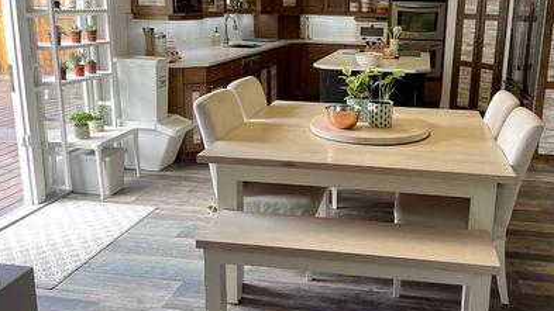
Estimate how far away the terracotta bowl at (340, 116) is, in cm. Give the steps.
Edges: (326, 116), (359, 116)
True size ≈ 17.2 cm
Size in pixels = 359 - 326 = 33 px
Focal length ≈ 500 px
Distance = focal length * true size / size in pixels = 500 * 17.2 / 33 = 260.6 cm
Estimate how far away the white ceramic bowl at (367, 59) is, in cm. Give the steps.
Edges: (355, 58), (382, 58)
True size ≈ 24.5 cm
Size in pixels = 382 - 355 = 27 px
Distance = focal length * true size / size in pixels = 500 * 24.5 / 27 = 453.7 cm
